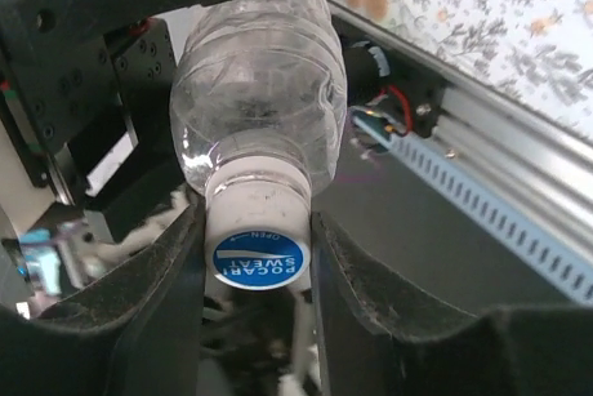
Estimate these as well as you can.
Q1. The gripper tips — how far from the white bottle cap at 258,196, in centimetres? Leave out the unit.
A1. 1.7

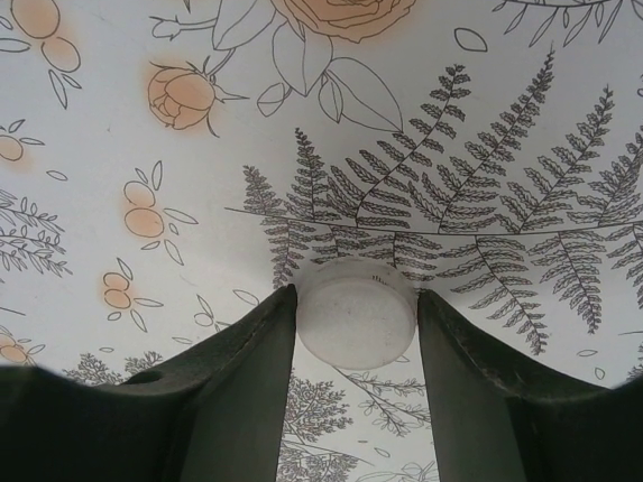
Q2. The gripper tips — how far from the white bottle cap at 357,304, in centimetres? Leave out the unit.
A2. 0.5

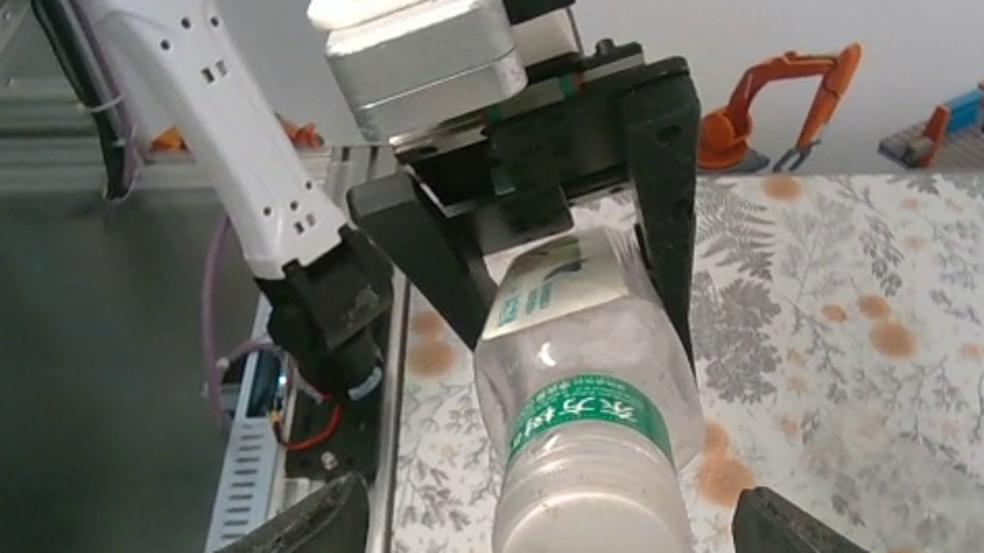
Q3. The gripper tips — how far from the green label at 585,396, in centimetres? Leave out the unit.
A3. 4.5

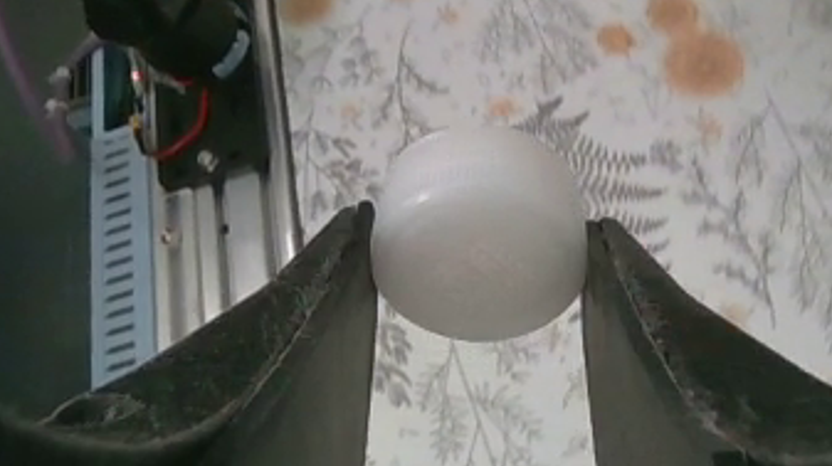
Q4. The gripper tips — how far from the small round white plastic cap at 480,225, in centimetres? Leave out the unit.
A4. 1.7

